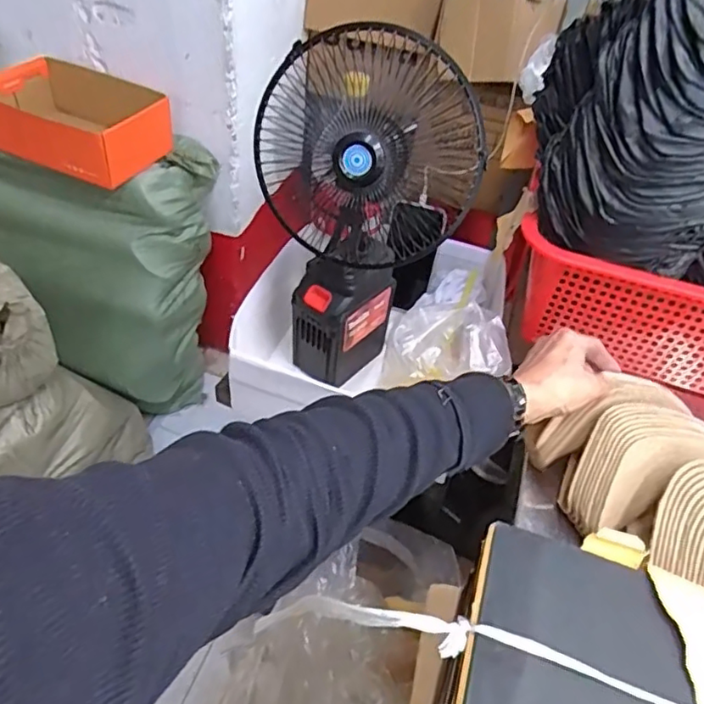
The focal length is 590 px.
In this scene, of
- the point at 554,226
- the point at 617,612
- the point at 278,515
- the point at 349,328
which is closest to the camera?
the point at 278,515

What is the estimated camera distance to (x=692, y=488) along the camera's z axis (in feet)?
1.498

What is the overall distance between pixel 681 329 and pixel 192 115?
0.976 meters

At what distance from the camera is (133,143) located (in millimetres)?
1078

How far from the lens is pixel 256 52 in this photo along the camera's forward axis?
1123 millimetres

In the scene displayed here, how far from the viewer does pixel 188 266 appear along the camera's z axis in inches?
49.95

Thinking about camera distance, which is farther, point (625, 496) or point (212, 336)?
point (212, 336)

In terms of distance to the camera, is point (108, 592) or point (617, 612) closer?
point (108, 592)

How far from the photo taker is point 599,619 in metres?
0.370

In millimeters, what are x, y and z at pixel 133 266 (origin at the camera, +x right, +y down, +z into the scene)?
(-440, -172, 1194)

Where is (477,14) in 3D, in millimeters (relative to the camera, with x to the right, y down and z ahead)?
(251, -677, 1191)

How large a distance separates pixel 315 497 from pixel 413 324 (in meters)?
0.334

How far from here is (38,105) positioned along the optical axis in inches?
46.76

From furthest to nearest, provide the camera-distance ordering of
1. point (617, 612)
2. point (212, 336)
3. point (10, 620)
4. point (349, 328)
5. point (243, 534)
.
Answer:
1. point (212, 336)
2. point (349, 328)
3. point (617, 612)
4. point (243, 534)
5. point (10, 620)

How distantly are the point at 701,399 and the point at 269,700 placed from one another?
56.6cm

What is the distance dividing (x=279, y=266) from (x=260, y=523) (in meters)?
0.540

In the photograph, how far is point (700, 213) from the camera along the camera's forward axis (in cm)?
50.6

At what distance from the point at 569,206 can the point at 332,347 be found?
0.297 metres

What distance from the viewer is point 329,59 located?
52.8 centimetres

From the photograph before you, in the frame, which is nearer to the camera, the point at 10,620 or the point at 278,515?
the point at 10,620

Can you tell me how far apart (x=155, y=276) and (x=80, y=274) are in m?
0.213

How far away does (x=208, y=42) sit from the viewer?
1.105 meters

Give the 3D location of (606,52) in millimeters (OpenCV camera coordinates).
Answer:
(206, -244, 481)
